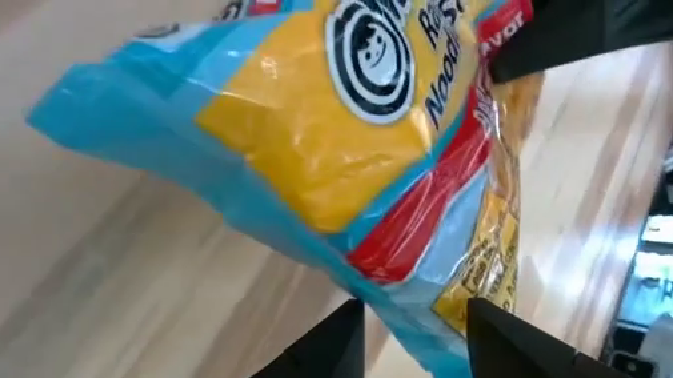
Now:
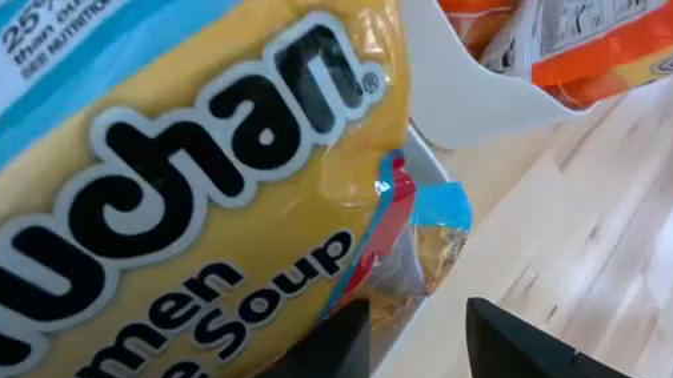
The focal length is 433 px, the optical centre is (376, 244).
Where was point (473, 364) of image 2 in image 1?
on the gripper
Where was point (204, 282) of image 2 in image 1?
moved
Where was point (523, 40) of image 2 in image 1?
out of view
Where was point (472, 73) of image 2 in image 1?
out of view
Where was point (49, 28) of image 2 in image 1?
out of view
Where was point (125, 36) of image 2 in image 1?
out of view
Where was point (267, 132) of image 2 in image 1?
out of view
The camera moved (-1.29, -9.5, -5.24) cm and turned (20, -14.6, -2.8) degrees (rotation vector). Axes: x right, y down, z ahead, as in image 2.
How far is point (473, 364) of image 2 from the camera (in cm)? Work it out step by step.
Same point in image 1: it moves with the camera, so can't triangulate
Depth by eye ≈ 9.8 cm
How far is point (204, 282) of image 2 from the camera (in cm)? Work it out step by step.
Same point in image 1: it moved, so can't triangulate
Depth by eye ≈ 6.3 cm
